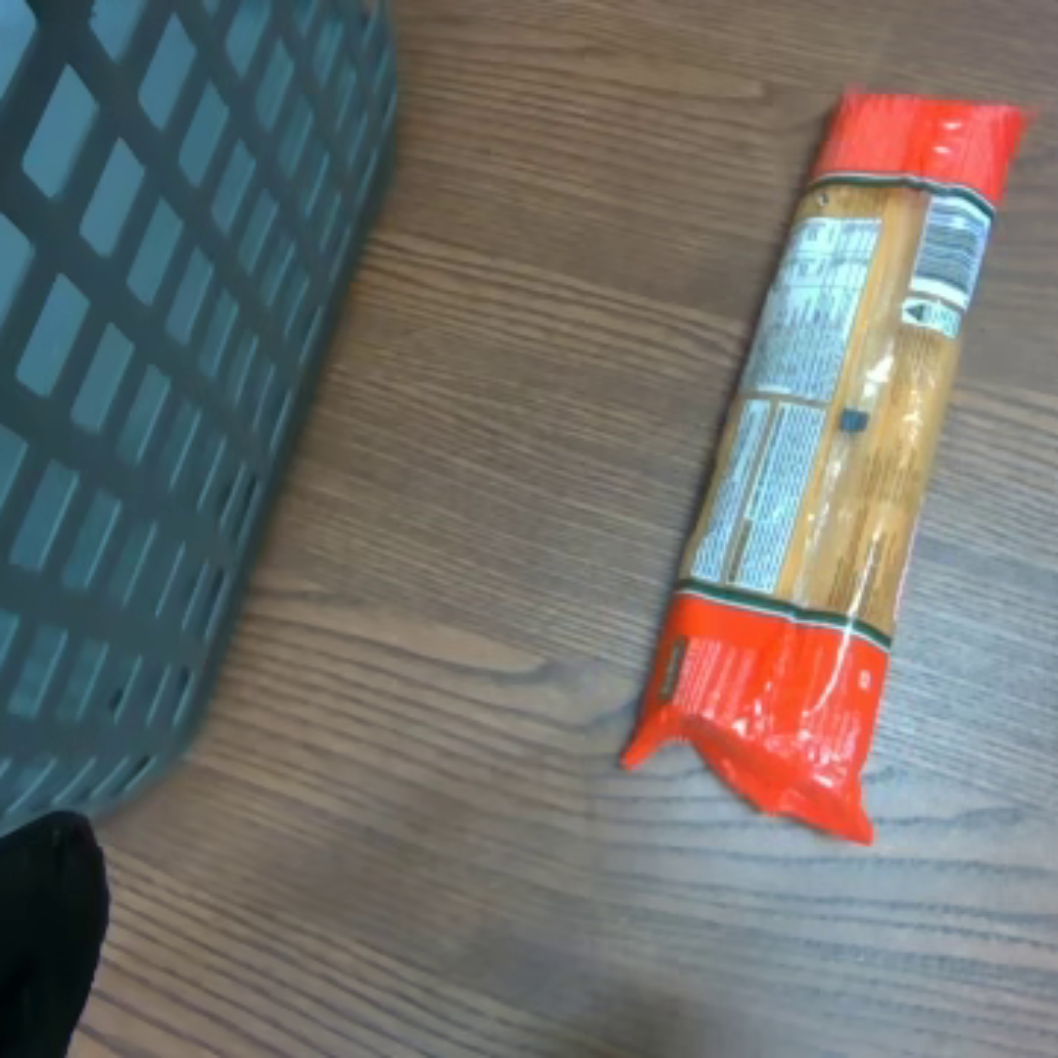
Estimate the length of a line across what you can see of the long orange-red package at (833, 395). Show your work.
Actual size ≈ 28.3 cm
Opposite edges: (747, 799), (898, 98)
Apparent size = √((898 − 747)² + (799 − 98)²) = 717 px
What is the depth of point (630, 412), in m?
0.40
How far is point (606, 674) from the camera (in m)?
0.37
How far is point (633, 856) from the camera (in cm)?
34.7
